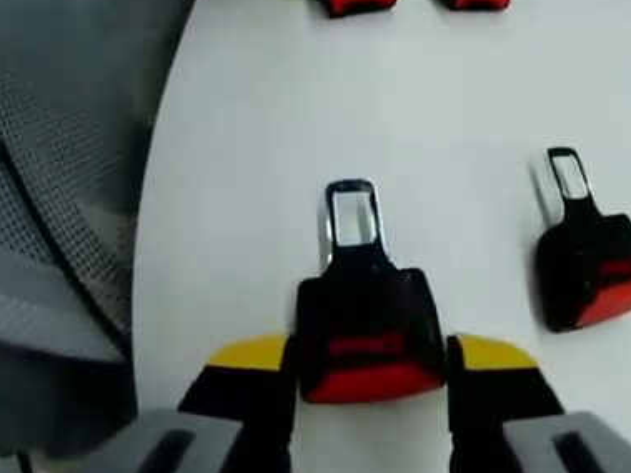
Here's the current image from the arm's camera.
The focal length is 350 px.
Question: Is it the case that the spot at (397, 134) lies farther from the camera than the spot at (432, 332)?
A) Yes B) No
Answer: A

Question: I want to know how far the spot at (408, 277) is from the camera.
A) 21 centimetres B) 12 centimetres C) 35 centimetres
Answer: B

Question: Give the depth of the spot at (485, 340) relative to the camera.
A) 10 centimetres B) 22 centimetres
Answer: A

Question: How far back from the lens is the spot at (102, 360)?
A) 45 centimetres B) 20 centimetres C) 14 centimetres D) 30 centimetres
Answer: C

